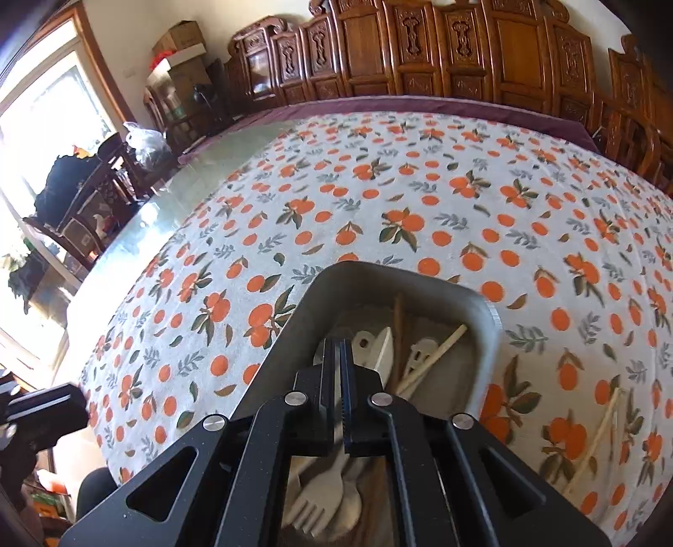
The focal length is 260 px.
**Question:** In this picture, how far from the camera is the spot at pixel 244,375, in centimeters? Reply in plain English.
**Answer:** The depth of the spot at pixel 244,375 is 20.5 cm.

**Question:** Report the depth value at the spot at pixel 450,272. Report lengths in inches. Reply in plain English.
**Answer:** From the lens, the spot at pixel 450,272 is about 8.4 in away.

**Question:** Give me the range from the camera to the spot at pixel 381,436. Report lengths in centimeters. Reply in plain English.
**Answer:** The z-distance from the camera to the spot at pixel 381,436 is 6.8 cm.

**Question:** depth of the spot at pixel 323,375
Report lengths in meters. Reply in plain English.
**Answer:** The spot at pixel 323,375 lies at roughly 0.094 m from the camera.

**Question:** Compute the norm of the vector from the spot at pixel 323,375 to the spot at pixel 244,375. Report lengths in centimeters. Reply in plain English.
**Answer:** In the real scene, the spot at pixel 323,375 and the spot at pixel 244,375 are separated by 14.1 cm, point to point.

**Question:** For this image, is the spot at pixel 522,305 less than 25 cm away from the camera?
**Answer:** yes

